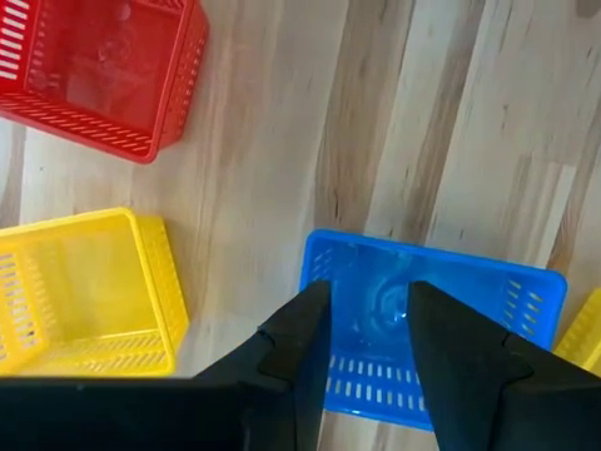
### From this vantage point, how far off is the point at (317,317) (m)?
~0.080 meters.

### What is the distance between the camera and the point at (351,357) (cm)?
~30.9 centimeters.

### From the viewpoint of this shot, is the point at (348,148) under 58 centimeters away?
Yes.

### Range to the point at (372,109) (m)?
~0.280 meters.

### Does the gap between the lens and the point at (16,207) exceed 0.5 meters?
No.

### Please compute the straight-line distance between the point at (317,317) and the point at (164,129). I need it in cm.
~21.8 centimeters.

